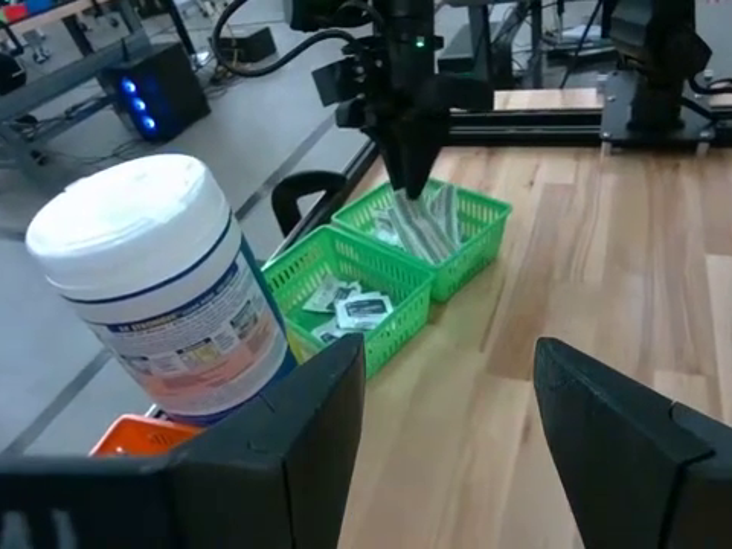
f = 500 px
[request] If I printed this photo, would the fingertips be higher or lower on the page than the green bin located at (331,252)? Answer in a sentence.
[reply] The fingertips are lower in the photo.
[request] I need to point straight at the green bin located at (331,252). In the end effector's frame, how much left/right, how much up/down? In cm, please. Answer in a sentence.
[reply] In the gripper's own frame, pointing the fingers straight at the green bin located at (331,252) calls for a shift of 9.8 cm left and 9.4 cm down.
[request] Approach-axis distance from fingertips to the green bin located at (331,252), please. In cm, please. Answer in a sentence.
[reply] To be level with the green bin located at (331,252), the gripper must still advance 39.5 cm.
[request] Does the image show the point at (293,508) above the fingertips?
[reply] No.
